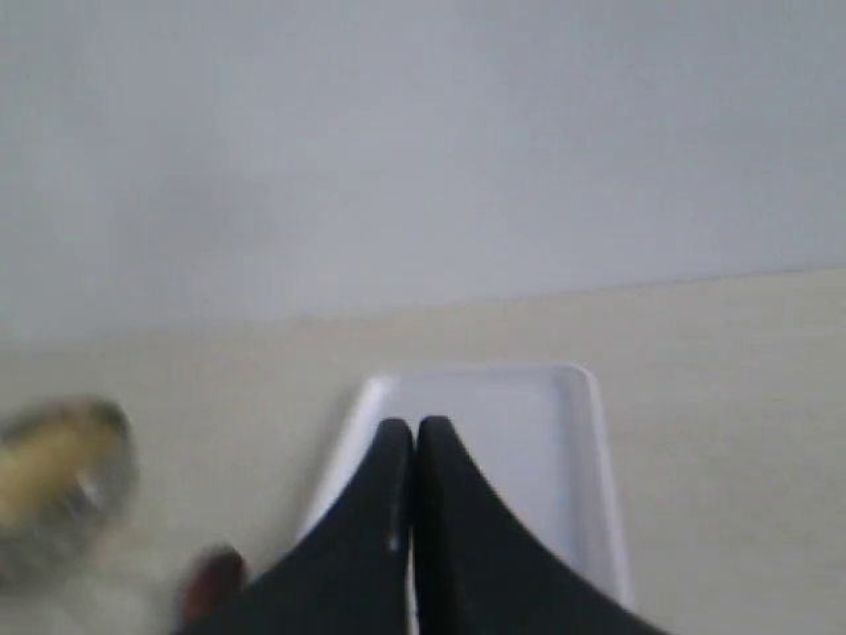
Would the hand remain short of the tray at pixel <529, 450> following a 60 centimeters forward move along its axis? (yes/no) No.
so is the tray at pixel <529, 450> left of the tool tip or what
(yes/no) No.
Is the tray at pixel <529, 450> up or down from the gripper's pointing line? Down.
